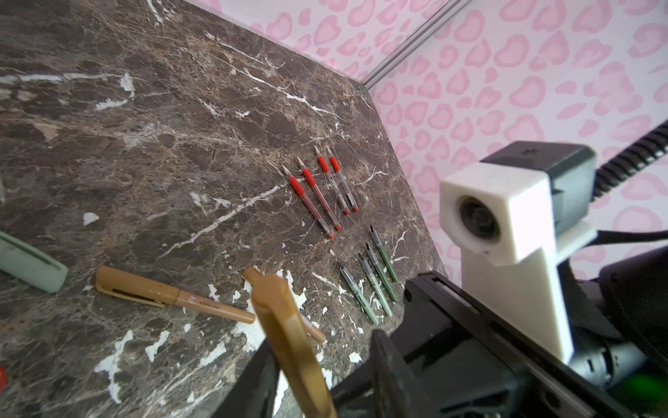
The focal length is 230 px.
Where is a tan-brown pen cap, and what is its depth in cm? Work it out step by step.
Location: (124, 285)
Opposite edges: (132, 300), (139, 276)
Span in the image = sqrt((139 - 132)^2 + (300 - 276)^2) = 25 px
Real span ≈ 2.0 cm
Distance = focal length * real span / span in the image = 230 * 2.0 / 25 = 18.4 cm
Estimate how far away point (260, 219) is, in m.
0.306
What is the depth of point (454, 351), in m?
0.112
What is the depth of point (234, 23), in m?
0.406
